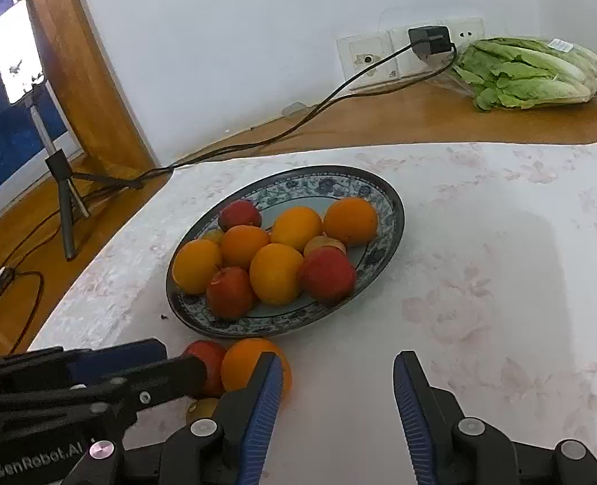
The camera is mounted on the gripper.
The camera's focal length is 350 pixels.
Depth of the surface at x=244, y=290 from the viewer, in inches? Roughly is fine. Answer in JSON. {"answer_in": 8}
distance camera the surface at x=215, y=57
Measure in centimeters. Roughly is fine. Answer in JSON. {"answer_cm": 46}
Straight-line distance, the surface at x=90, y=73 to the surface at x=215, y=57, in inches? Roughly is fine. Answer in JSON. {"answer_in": 8}
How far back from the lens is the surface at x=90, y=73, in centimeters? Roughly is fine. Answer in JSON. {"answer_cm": 41}
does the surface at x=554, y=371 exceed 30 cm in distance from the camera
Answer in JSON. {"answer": false}
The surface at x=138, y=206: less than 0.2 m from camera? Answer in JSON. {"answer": false}
